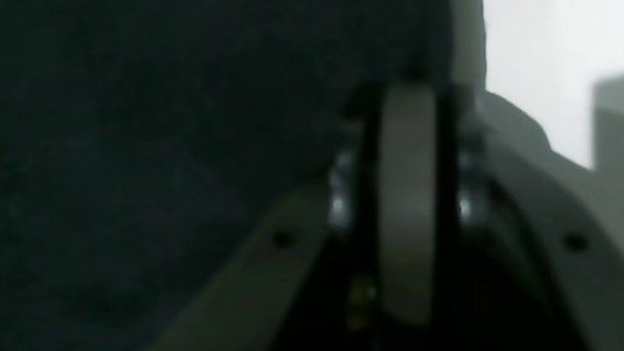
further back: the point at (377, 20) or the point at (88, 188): The point at (88, 188)
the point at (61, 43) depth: 15.9 centimetres
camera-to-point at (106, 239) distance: 16.4 centimetres
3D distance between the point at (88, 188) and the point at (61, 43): 3.2 centimetres
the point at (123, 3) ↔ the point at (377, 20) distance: 5.7 centimetres
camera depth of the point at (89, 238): 16.6 centimetres
